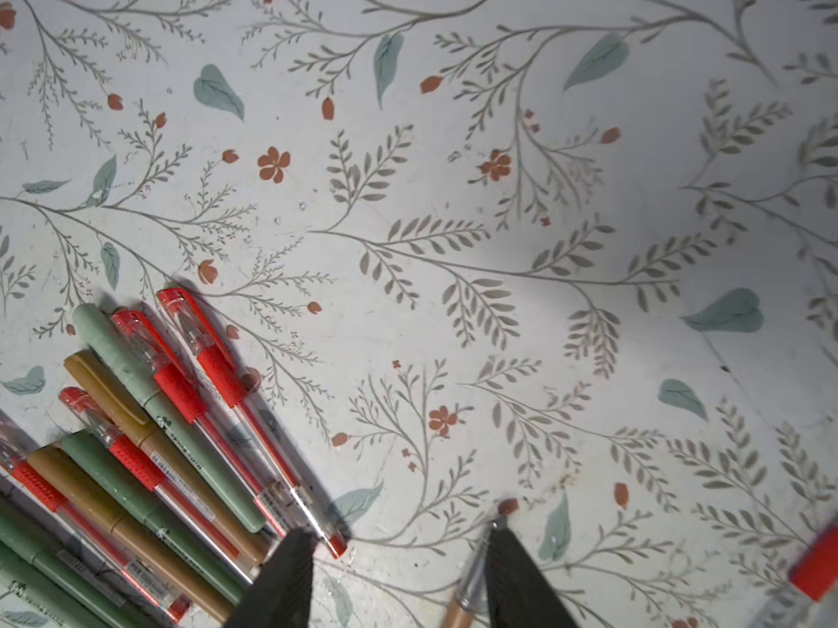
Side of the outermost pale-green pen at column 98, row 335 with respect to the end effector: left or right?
left
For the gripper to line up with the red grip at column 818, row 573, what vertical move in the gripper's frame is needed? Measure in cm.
down 7.7 centimetres
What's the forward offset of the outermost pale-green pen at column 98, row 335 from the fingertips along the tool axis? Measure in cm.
around 11.7 centimetres
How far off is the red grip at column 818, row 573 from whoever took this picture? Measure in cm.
around 17.2 centimetres
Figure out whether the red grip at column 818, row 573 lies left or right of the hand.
right
